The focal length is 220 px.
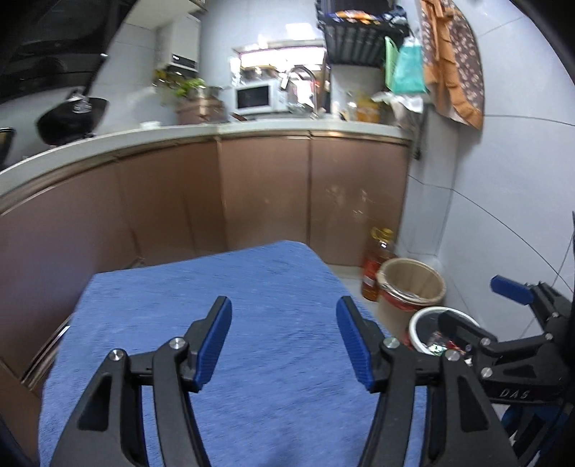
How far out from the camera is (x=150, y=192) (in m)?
0.618

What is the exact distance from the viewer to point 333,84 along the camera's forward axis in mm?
1173

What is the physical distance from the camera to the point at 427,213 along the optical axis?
75.3 cm

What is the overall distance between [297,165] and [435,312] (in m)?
0.817

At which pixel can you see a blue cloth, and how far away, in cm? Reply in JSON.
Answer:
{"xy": [201, 295], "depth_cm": 39.5}

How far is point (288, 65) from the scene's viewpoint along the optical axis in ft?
4.288

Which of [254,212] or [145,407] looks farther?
[254,212]

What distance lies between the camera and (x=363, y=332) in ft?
0.279

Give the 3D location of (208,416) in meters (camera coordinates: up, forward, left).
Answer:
(-0.211, 0.193, 0.092)

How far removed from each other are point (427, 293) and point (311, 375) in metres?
0.769

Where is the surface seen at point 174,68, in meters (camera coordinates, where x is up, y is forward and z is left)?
(1.147, 0.983, 0.723)

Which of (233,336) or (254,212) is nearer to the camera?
(233,336)

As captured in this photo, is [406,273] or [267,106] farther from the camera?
[267,106]

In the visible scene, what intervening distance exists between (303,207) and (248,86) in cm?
103.1

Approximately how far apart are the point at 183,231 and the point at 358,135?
2.757 ft

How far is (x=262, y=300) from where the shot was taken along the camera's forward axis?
387 mm

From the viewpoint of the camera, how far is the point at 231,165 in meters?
1.026

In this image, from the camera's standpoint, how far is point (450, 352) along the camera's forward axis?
0.205ft
